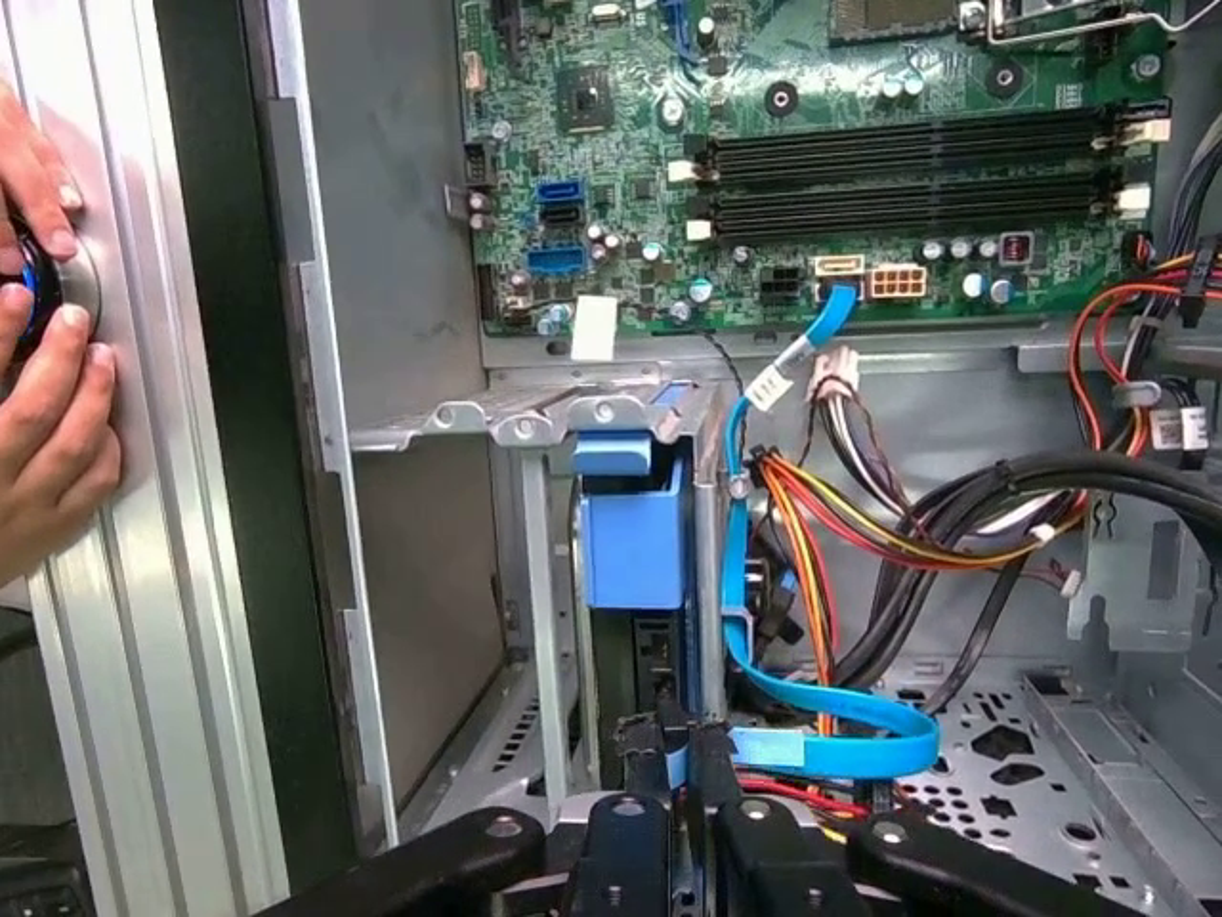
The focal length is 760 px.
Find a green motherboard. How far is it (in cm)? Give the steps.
Position in the image: (680, 157)
Edges: (468, 168), (1152, 168)
Size in pixels = 1152 - 468 = 684 px
True size ≈ 23.2 cm
Distance = focal length * true size / size in pixels = 760 * 23.2 / 684 = 25.8 cm
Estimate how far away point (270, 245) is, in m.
0.150
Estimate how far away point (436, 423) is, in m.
0.167
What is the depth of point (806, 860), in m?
0.096
